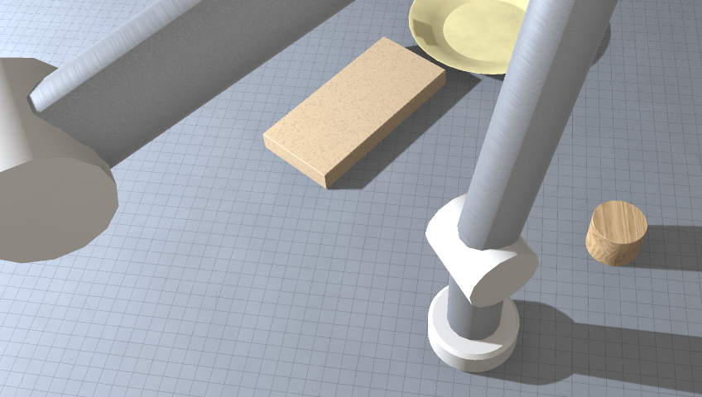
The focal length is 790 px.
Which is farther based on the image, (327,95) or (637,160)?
(327,95)

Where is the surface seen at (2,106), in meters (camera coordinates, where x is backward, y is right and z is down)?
(-0.360, -0.158, -0.042)

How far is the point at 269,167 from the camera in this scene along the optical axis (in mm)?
962

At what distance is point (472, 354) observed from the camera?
2.484ft

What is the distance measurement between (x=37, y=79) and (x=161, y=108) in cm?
6.4

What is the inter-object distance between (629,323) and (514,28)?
1.489ft

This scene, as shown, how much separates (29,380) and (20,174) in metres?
0.542

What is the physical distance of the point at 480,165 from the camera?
0.605 metres

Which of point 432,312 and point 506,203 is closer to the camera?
point 506,203

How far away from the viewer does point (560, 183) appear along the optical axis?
0.917 metres

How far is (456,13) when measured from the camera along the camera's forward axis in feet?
3.620

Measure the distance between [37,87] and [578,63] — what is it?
325 millimetres

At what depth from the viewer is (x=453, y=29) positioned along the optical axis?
1.084 metres

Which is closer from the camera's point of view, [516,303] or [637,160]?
[516,303]

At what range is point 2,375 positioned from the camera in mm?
817

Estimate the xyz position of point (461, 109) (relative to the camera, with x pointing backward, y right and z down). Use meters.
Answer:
(-0.998, 0.139, -0.112)

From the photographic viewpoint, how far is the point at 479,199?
618 millimetres
